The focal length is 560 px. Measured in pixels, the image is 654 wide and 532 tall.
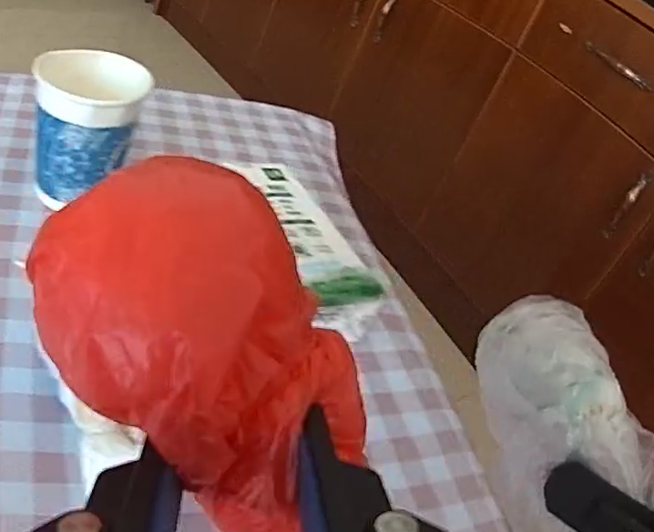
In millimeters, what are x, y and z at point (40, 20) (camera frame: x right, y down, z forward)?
(-965, -875, 1619)

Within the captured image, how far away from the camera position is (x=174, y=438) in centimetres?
8.7

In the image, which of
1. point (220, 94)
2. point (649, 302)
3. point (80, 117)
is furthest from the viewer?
point (220, 94)

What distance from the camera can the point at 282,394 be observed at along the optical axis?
4.00 inches

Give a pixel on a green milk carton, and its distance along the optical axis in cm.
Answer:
[316,233], 32.1 cm

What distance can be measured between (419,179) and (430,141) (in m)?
0.084

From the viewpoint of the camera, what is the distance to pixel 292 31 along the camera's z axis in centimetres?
140.1

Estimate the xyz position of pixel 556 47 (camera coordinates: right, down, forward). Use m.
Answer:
(0.418, -0.379, 0.873)

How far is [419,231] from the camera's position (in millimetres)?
1174

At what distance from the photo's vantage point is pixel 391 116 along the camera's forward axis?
119.4 cm

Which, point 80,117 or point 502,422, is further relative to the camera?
point 80,117

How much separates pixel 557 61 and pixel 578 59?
43 millimetres

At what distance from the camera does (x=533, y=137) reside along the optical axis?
0.943m

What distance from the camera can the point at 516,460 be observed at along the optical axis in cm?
16.8

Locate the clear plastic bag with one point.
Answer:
[562, 388]

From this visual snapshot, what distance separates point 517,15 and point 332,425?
1013 mm

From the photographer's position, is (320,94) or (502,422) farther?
(320,94)

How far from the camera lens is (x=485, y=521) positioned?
25.9cm

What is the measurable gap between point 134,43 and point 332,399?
6.222 feet

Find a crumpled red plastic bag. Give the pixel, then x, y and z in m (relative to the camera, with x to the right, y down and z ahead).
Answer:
[179,297], at (-0.023, 0.005, 0.087)
